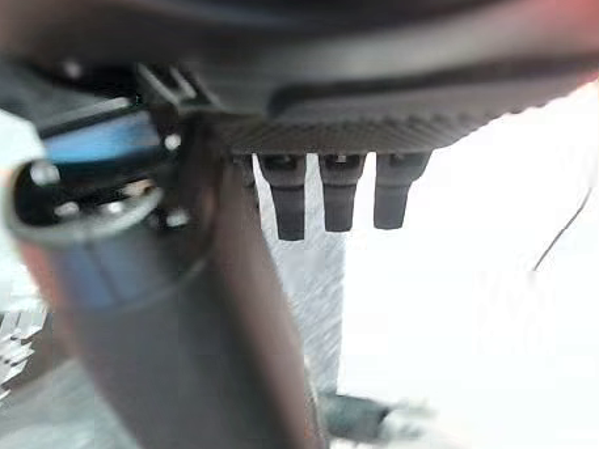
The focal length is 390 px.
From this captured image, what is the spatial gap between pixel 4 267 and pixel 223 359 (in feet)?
0.834

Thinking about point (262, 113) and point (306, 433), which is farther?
point (306, 433)

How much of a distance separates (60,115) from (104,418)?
0.203m

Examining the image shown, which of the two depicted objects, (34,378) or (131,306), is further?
(34,378)

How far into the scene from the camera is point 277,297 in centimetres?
7.8

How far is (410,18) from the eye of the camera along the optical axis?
0.043 metres

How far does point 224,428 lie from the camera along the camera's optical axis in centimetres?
6.8

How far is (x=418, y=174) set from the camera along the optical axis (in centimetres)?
12.4

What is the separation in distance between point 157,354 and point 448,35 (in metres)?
0.055

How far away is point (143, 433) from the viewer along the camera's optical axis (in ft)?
0.219

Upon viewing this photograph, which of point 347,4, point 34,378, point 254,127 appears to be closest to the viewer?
point 347,4

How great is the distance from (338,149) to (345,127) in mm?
10

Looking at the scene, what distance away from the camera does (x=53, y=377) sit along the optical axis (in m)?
0.215

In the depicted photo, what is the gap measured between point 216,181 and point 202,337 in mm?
23

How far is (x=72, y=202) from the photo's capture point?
5.1cm

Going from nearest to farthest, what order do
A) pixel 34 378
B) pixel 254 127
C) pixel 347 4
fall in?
pixel 347 4
pixel 254 127
pixel 34 378

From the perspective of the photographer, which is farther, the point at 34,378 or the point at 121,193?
the point at 34,378

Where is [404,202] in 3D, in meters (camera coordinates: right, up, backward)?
(0.038, 0.008, -0.144)

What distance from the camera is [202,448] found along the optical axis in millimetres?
70

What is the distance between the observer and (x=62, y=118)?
49 mm

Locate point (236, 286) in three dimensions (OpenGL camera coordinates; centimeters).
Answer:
(-1.0, -1.0, -6.1)

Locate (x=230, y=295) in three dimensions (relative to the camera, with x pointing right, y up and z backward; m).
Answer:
(-0.011, -0.011, -0.060)

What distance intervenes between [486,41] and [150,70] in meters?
0.038
